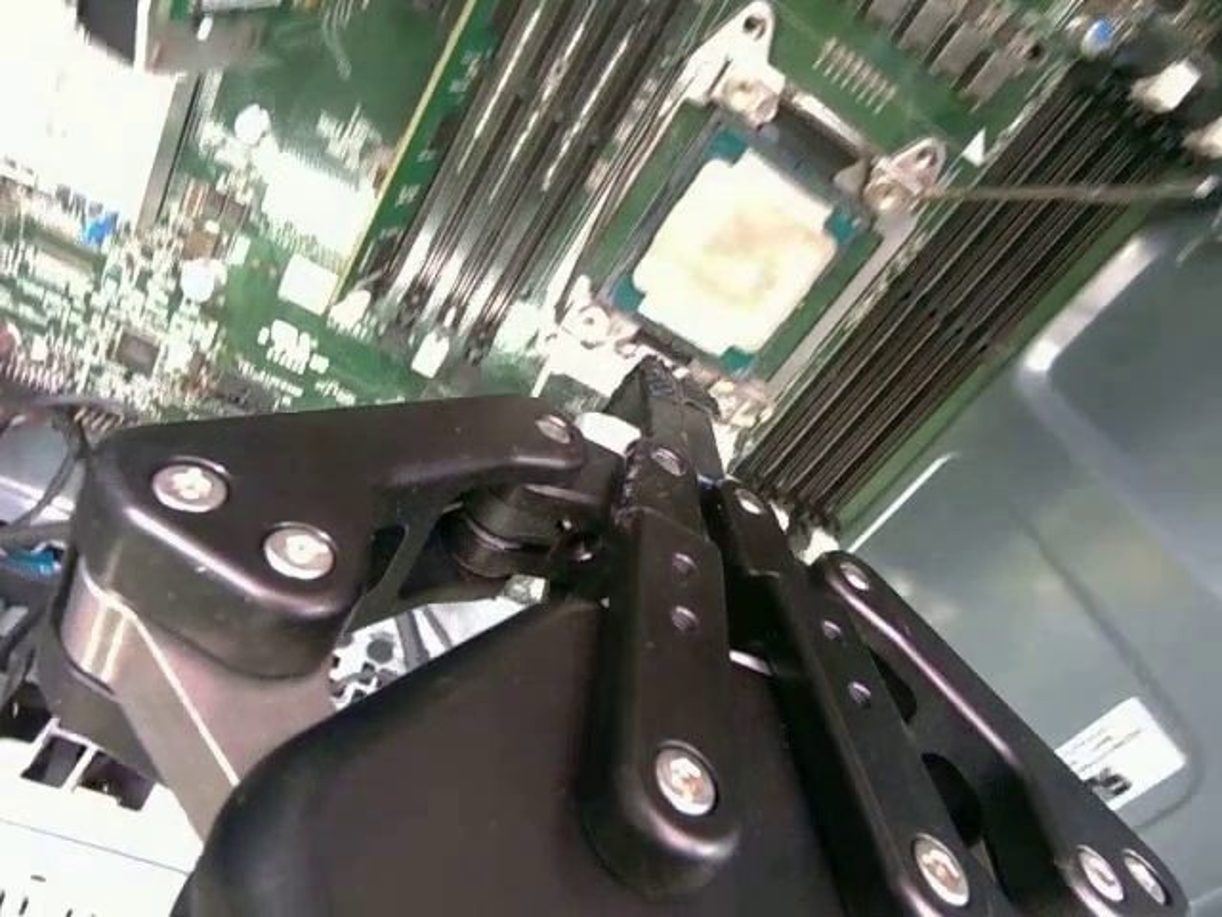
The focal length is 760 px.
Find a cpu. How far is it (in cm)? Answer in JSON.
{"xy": [745, 237], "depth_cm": 19.5}
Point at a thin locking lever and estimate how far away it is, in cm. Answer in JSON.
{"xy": [1070, 188], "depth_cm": 19.5}
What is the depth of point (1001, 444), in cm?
21.6
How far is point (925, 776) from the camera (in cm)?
7.8
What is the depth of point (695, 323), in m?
0.208
